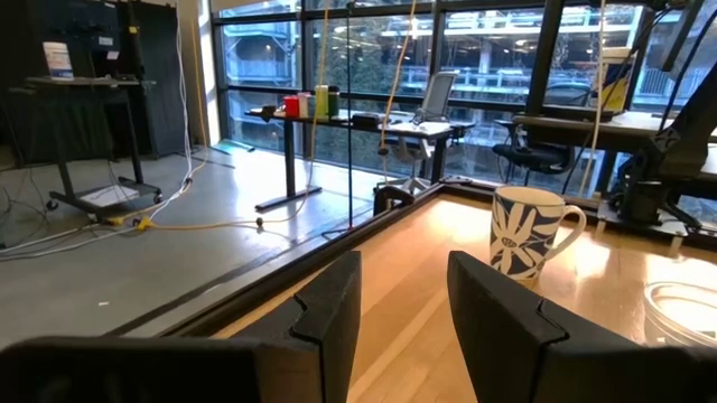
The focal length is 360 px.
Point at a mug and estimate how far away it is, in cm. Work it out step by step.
Position in the image: (531, 208)
Edge pixels: (535, 277), (540, 189)
Size in pixels = √((540 - 535)² + (277 - 189)²) = 88 px
Real size ≈ 11.6 cm
Distance = focal length · real size / size in pixels = 360 · 11.6 / 88 = 47.5 cm
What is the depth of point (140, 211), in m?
2.786
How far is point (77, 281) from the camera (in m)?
1.879
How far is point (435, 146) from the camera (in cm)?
243.5
